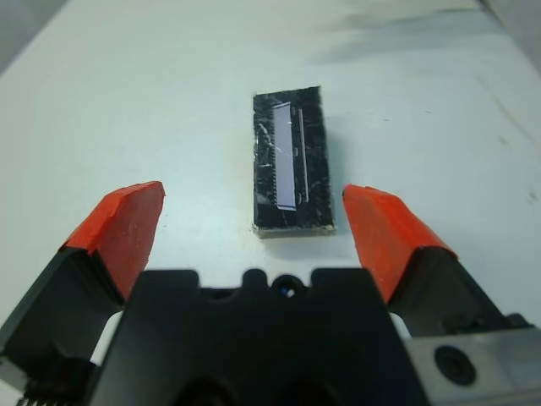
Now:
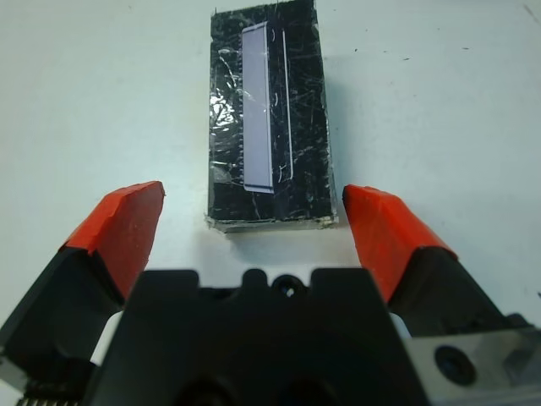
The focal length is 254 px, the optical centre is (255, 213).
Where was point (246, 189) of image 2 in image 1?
[278, 207]
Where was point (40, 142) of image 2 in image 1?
[122, 176]
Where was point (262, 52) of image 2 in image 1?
[287, 121]
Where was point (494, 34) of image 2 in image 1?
[453, 97]
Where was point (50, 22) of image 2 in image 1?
[118, 84]
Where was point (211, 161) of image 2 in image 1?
[255, 190]
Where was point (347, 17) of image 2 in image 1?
[344, 87]
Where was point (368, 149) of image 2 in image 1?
[359, 181]
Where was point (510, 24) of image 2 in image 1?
[467, 88]
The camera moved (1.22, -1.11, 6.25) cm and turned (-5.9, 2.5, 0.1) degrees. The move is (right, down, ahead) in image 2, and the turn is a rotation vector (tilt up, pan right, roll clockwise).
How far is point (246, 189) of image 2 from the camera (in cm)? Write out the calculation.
In image 1: (278, 207)
Lens distortion: small
With the camera's turn undone = (278, 207) rotated by (5.9, -2.5, -0.1) degrees = (267, 181)
Parallax in x = 267 - 246 = 21 px
Pixels from centre = 267 - 255 = 12 px
Depth = (focal length * move right - pixels from centre * move ahead) / parallax = (254 * 1.22 - 12 * 6.25) / 21 = (309.88 - 75) / 21 = 234.88 / 21 = 11.2 cm
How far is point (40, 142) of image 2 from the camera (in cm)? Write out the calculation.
In image 1: (122, 176)
Lens distortion: small
With the camera's turn undone = (122, 176) rotated by (5.9, -2.5, -0.1) degrees = (104, 148)
Parallax in x = 104 - 40 = 64 px
Pixels from centre = 104 - 255 = -151 px
Depth = (focal length * move right - pixels from centre * move ahead) / parallax = (254 * 1.22 - (-151) * 6.25) / 64 = (309.88 - (-943.75)) / 64 = 1253.63 / 64 = 19.6 cm
